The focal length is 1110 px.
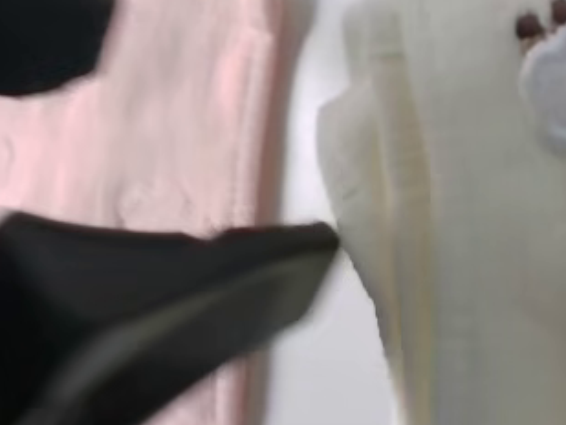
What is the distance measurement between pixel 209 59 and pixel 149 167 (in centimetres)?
3.5

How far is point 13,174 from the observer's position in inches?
13.13

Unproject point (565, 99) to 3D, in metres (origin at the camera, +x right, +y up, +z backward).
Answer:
(0.046, 0.018, -0.181)

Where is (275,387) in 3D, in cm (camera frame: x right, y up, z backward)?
(-0.2, -4.3, -27.7)

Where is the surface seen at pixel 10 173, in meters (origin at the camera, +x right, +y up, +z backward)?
(-0.081, 0.012, -0.335)

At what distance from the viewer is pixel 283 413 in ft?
0.910

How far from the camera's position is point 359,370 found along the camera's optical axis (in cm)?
25.9

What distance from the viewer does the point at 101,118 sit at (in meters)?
0.303

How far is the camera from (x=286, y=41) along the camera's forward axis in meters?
0.258

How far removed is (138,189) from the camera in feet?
0.968

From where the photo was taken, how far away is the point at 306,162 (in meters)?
0.258

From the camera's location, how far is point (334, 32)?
0.806ft

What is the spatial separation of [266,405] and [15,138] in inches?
4.47

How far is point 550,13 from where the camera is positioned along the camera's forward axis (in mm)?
180

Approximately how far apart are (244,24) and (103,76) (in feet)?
0.176
